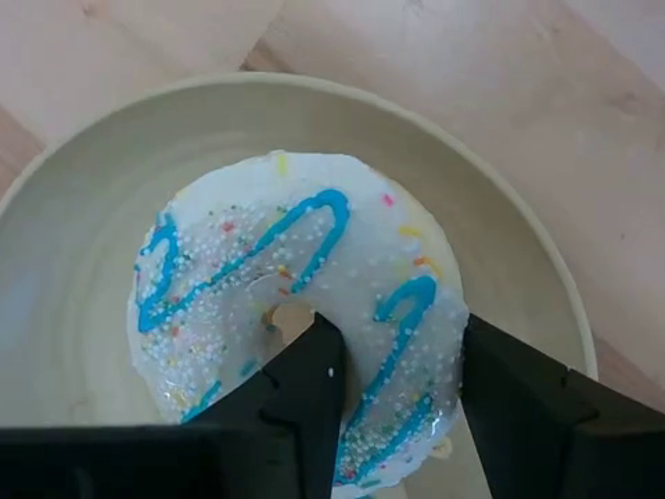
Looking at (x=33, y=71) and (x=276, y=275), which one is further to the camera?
(x=33, y=71)

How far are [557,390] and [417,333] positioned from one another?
0.027 meters

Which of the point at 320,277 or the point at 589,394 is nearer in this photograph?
the point at 589,394

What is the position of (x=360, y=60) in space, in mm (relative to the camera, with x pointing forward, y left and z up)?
(139, -9, 58)

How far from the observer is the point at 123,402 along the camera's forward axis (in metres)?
0.174

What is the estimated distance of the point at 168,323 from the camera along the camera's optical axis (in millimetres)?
98

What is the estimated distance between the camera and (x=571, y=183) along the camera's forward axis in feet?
0.445

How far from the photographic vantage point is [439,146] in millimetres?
126

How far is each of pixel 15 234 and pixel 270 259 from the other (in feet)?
0.397

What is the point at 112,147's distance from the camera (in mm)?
146

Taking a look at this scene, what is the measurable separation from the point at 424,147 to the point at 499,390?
0.074 meters

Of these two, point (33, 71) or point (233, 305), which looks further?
point (33, 71)

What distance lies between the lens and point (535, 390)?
0.066 metres

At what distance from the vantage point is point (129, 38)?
0.486 feet

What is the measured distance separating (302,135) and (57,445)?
11.1 centimetres

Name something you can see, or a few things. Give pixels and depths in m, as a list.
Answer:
- round tan plate (35, 264): 0.167 m

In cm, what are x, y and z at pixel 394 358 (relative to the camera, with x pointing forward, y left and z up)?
(8.7, -1.2, -2.1)

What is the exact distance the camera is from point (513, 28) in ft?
0.428
